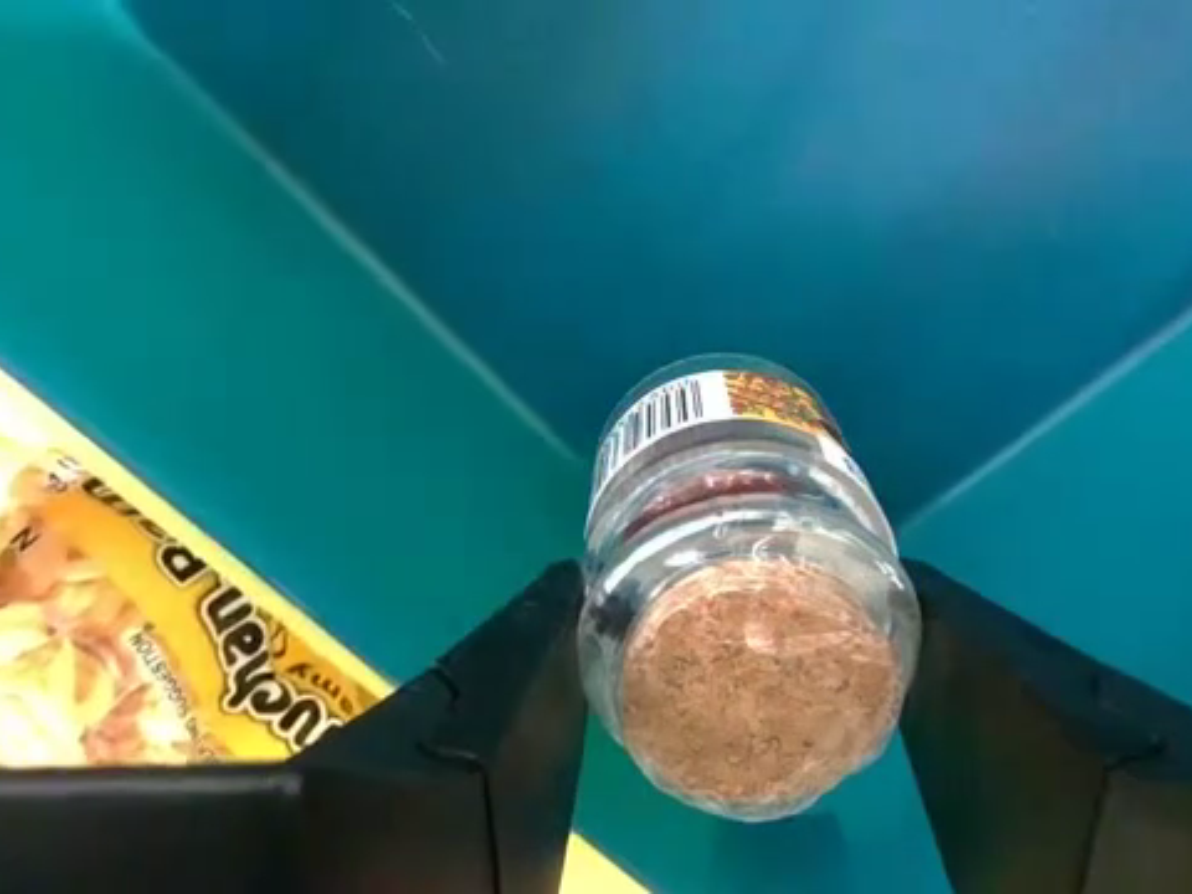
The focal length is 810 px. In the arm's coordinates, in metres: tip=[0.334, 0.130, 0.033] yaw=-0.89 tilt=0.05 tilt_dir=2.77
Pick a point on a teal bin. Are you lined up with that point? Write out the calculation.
Teal bin: pixel (329, 234)
Going straight down, the gripper lands at: (744, 595)
Offset right in the picture ≈ -0.071 m
Offset up in the picture ≈ 0.044 m
Picture right, in the arm's axes = (cos(yaw), sin(yaw)) = (cos(-0.89), sin(-0.89)) = (0.629, -0.777)
Picture up, in the arm's axes = (-sin(yaw), cos(yaw)) = (0.777, 0.629)
Move = offset right × picture right + offset up × picture up = -0.071 × (0.629, -0.777) + 0.044 × (0.777, 0.629) = (-0.010, 0.083) m
New position = tip + move = (0.334, 0.130) + (-0.010, 0.083) = (0.324, 0.213) m
Distance to move = √((-0.010)² + 0.083²) = 0.084 m
Lined up (within 0.02 m)? 0.084 ≥ 0.02, so no
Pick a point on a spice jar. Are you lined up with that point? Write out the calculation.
Spice jar: pixel (748, 617)
Going straight down, the gripper lands at: (744, 595)
Offset right in the picture ≈ -0.001 m
Offset up in the picture ≈ 0.013 m, after correcting for the viewing angle (in raw pixels, the point is below the landing spot)
Picture right, in the arm's axes = (cos(yaw), sin(yaw)) = (cos(-0.89), sin(-0.89)) = (0.629, -0.777)
Picture up, in the arm's axes = (-sin(yaw), cos(yaw)) = (0.777, 0.629)
Move = offset right × picture right + offset up × picture up = -0.001 × (0.629, -0.777) + 0.013 × (0.777, 0.629) = (0.009, 0.009) m
New position = tip + move = (0.334, 0.130) + (0.009, 0.009) = (0.343, 0.139) m
Distance to move = √(0.009² + 0.009²) = 0.013 m
Lined up (within 0.02 m)? 0.013 < 0.02, so yes
